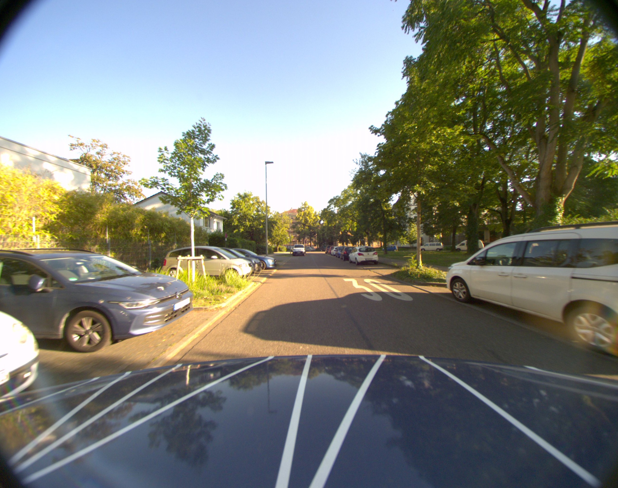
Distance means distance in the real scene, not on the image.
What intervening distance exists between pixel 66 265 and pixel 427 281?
10.3 metres

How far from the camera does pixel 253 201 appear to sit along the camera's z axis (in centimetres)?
4627

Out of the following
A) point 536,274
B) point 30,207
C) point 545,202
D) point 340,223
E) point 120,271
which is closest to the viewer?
point 536,274

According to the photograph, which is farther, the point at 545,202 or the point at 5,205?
the point at 545,202

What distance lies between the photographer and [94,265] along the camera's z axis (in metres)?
4.33

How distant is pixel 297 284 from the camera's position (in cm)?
956

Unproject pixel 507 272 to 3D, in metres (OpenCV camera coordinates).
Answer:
(4.12, 0.55, 4.54)

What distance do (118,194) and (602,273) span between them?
45943 millimetres

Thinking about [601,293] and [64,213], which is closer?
[601,293]

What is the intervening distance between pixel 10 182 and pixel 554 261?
13735 millimetres

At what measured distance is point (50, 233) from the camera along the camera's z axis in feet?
25.3

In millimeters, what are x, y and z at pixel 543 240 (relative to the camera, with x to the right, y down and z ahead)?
(4210, -116, 3911)

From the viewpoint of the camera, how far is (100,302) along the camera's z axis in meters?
3.20

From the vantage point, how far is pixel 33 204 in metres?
6.87

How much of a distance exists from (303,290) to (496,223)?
148 feet

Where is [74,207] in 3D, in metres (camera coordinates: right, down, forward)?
(-8.72, -1.45, 8.03)

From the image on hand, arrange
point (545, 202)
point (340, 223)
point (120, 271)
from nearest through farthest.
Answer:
point (120, 271)
point (545, 202)
point (340, 223)

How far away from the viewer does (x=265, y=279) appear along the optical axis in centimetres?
1110

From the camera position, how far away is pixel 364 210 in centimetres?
2678

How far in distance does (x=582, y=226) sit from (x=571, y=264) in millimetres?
13021

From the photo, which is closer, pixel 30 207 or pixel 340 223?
pixel 30 207

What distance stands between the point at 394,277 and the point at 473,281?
17.6 feet

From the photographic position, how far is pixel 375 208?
25.9 metres
